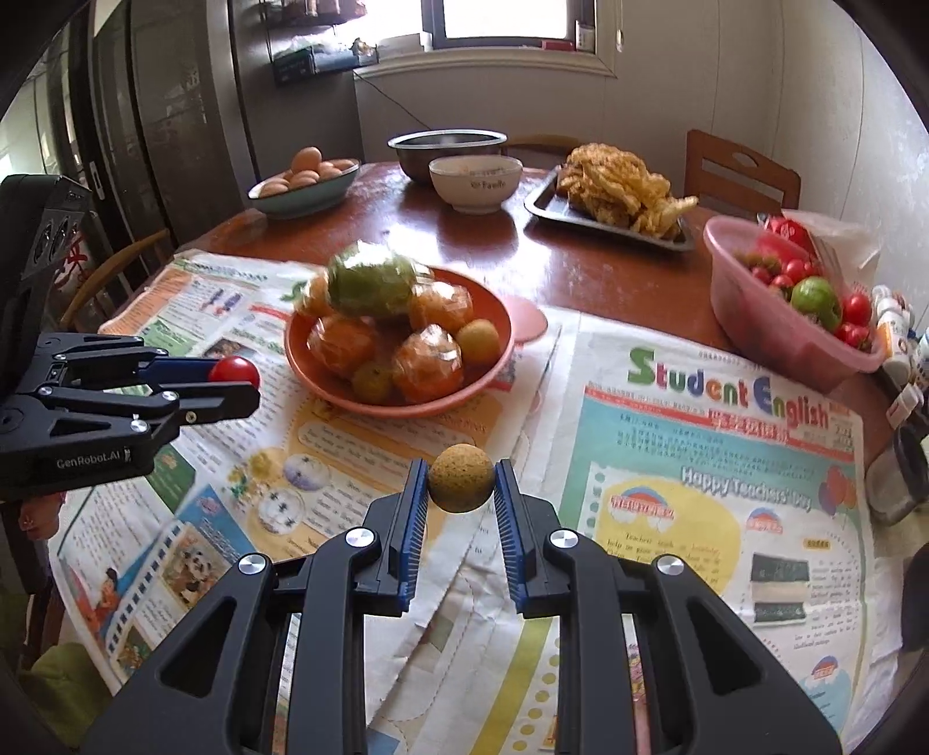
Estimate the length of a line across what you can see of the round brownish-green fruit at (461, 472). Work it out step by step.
Actual span ≈ 2.3 cm
Edges: (461, 444), (461, 512)
Apparent span = 512 - 444 = 68 px
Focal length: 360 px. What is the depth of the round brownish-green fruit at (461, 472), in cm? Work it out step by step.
Distance from the camera = focal length × actual span / apparent span = 360 × 2.3 / 68 = 12.2 cm
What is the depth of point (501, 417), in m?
0.195
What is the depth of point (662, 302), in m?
0.268
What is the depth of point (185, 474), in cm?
16.9
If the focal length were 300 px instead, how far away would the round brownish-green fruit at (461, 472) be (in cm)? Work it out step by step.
Distance from the camera = focal length × actual span / apparent span = 300 × 2.3 / 68 = 10.1 cm
